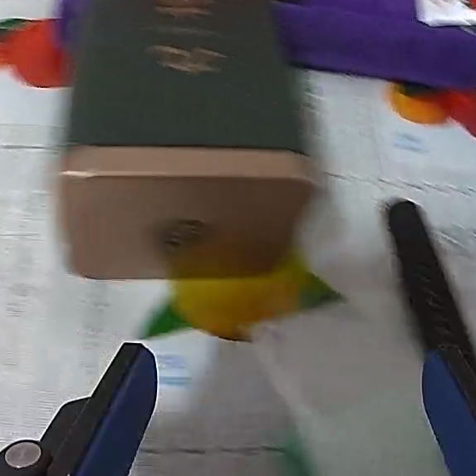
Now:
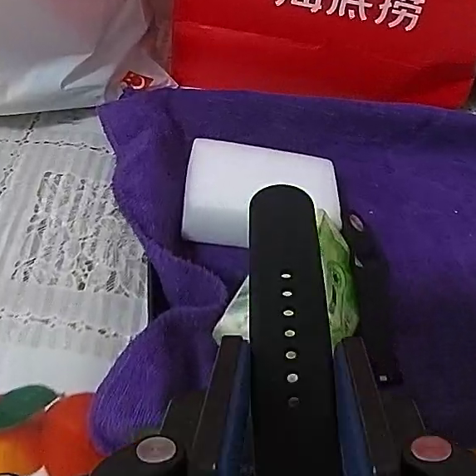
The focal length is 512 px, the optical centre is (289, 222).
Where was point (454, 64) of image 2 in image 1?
out of view
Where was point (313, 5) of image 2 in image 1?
out of view
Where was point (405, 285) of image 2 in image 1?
out of view
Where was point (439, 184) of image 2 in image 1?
out of view
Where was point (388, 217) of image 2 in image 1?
out of view
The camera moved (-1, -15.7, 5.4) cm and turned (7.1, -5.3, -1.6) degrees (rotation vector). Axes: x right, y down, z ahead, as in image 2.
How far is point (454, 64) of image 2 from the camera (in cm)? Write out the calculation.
In image 1: out of view, so can't triangulate
Depth by eye ≈ 34.6 cm
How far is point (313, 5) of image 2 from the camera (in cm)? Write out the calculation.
In image 1: out of view, so can't triangulate
Depth by eye ≈ 31.0 cm
